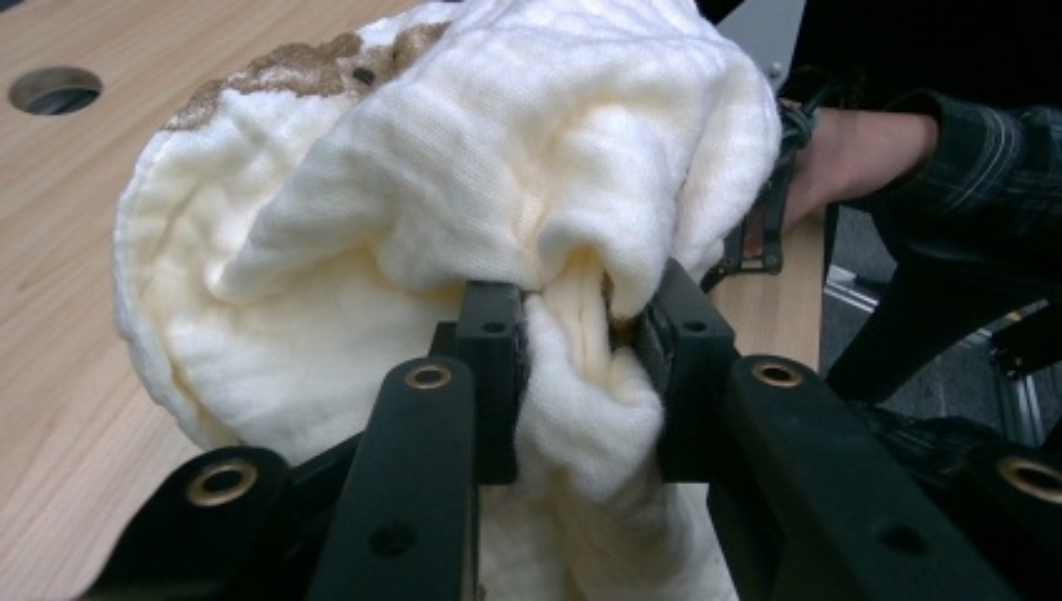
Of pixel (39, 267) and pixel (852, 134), pixel (852, 134) is higher.
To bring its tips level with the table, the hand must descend 17 cm.
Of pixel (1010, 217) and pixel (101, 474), pixel (101, 474) is lower.
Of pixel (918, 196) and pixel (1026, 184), pixel (1026, 184) is higher.
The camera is 27 cm above the table.
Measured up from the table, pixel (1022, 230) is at 6 cm.
